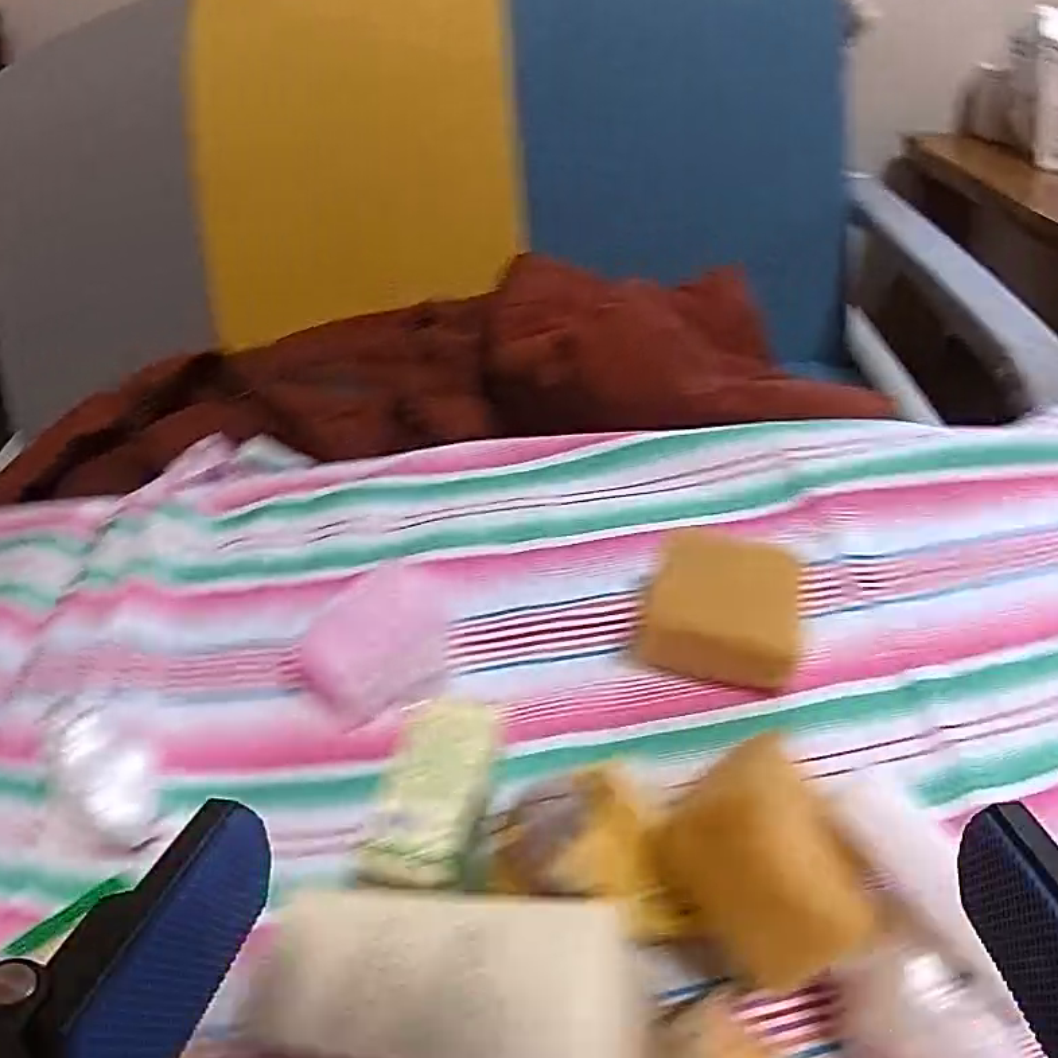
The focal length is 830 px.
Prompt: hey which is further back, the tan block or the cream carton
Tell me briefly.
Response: Probably the tan block.

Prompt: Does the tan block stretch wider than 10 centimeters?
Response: No.

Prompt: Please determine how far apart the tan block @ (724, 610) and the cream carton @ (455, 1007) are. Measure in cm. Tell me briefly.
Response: The distance is about 18.4 centimeters.

